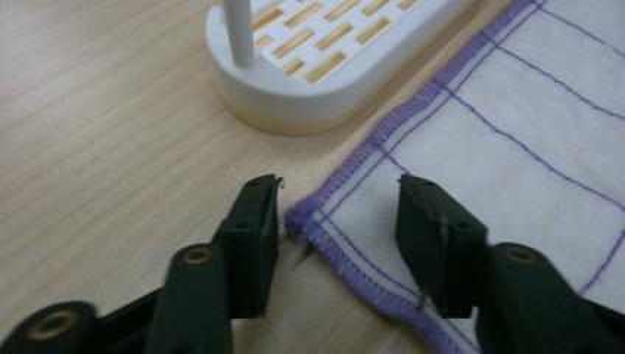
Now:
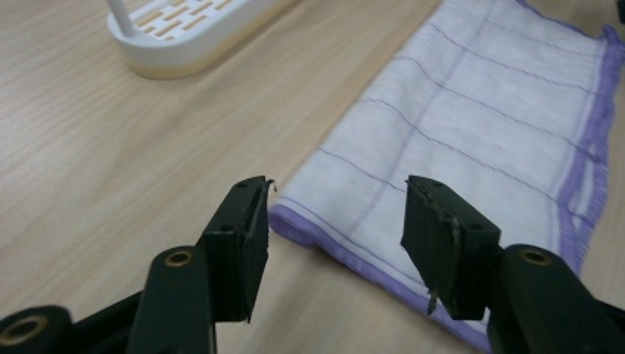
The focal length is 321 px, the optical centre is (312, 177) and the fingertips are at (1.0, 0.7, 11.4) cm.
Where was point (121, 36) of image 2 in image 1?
[231, 65]
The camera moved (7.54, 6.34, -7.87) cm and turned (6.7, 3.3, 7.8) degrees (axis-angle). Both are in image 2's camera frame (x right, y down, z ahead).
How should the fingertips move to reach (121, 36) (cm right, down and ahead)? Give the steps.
Match in image 1: (231, 65)
Lens distortion: small
Corrected for the turn = (231, 65) rotated by (-6.7, -3.3, -7.8) degrees = (202, 117)
Disparity in x = 202 - 121 = 81 px
Pixels from centre = 202 - 312 = -110 px
Depth = (focal length * move right - pixels from centre * move ahead) / disparity = (321 * 7.54 - (-110) * (-7.87)) / 81 = (2420.34 - 865.7) / 81 = 1554.64 / 81 = 19.2 cm
Right of the camera ≈ -11.6 cm
Down from the camera ≈ -8.5 cm
From the fingertips = (right, down, depth) - fingertips = (-11.6, -8.5, 19.2) - (1.0, 0.7, 11.4) = (-12.6, -9.2, 7.8) cm
Between the fingers? no
